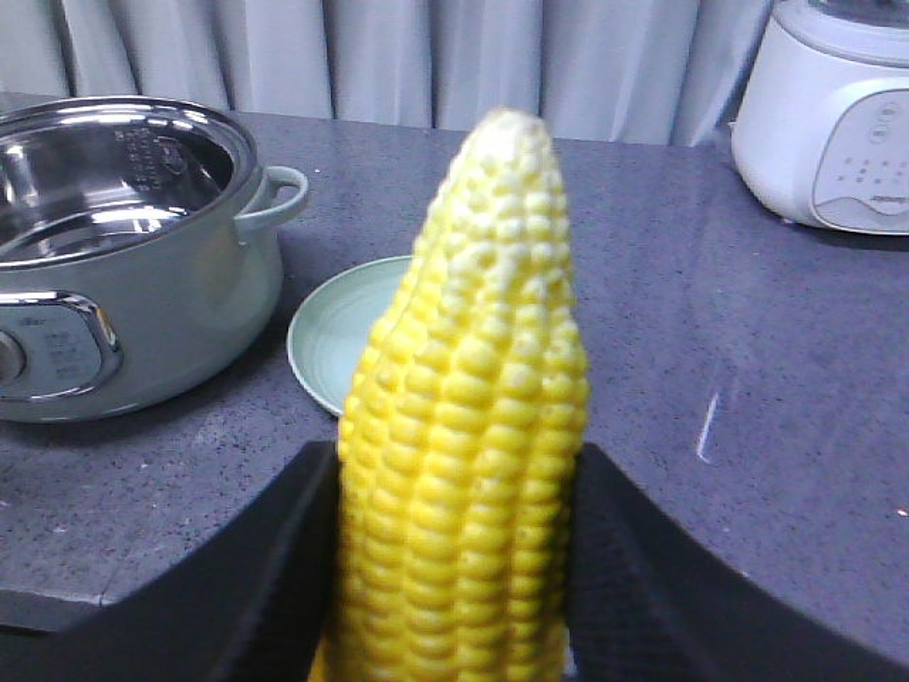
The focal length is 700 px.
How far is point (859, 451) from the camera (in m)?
0.451
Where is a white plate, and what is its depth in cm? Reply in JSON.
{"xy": [333, 323], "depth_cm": 53.8}
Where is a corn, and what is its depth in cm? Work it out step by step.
Location: (465, 418)
Opposite edges: (353, 389), (585, 411)
Apparent size = sqrt((585 - 353)**2 + (411 - 389)**2) = 233 px
True size ~ 3.6 cm
Depth = focal length * true size / apparent size = 700 * 3.6 / 233 = 10.8 cm
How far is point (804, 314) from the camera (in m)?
0.565
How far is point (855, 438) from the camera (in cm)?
46.0
